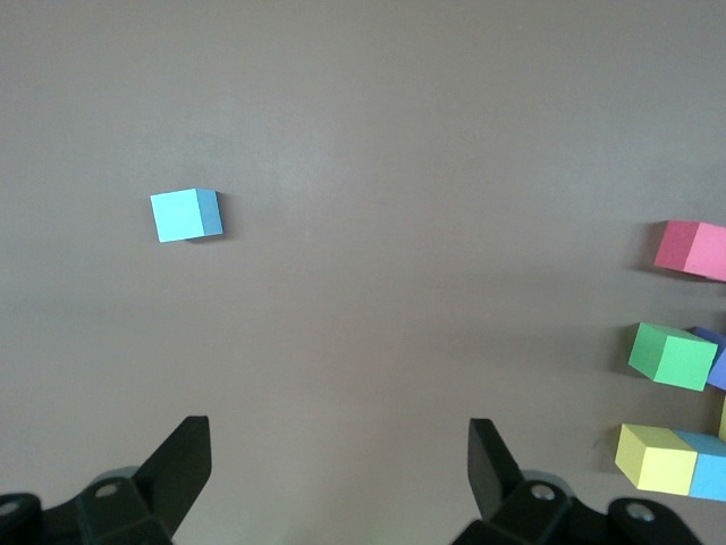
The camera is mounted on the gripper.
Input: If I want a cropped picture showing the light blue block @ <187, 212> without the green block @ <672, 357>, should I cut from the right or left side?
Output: right
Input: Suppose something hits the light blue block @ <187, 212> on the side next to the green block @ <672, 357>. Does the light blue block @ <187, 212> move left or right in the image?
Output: left
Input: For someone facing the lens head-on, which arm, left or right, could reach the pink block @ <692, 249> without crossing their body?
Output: left
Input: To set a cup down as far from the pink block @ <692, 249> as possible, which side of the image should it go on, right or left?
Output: left
